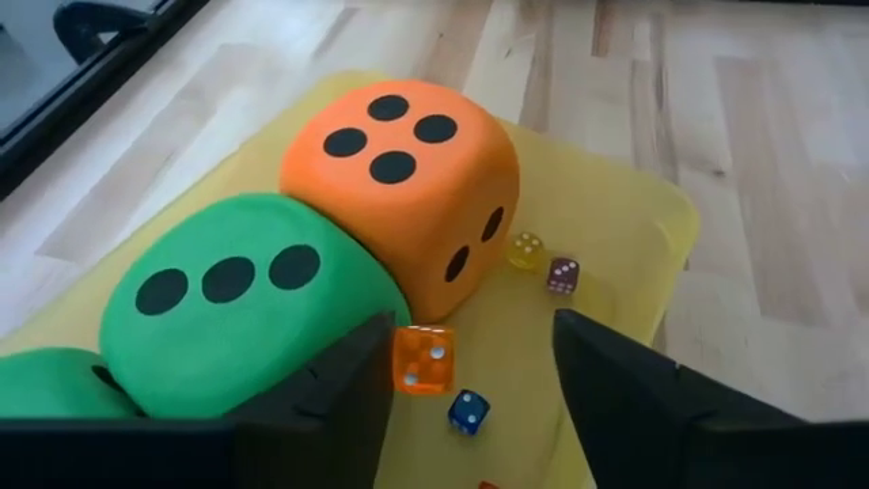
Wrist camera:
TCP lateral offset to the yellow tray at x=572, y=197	5.5 cm right
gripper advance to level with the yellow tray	11.4 cm
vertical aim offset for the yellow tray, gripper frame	0.5 cm up
